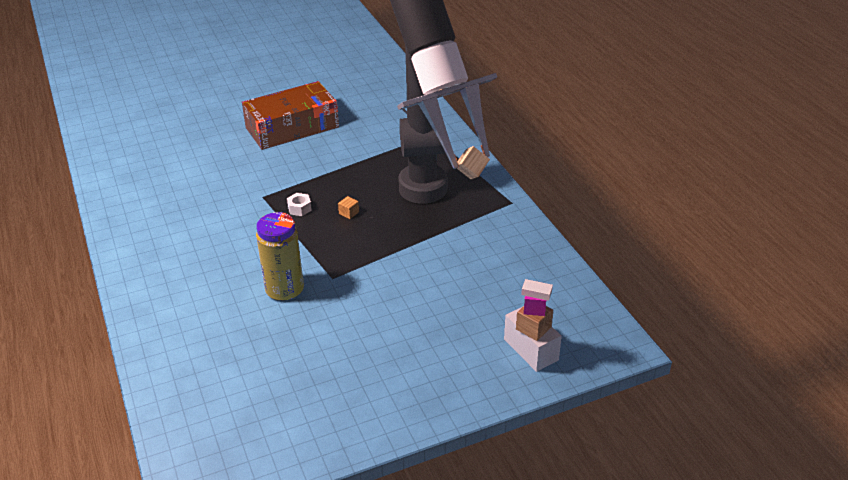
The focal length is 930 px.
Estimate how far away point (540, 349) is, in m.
1.347
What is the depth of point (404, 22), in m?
1.106
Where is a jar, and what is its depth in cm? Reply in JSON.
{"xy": [279, 256], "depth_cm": 143.3}
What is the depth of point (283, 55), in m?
2.129
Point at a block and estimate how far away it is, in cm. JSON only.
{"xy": [537, 289], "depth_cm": 131.6}
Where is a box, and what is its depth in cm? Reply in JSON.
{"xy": [290, 115], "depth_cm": 181.8}
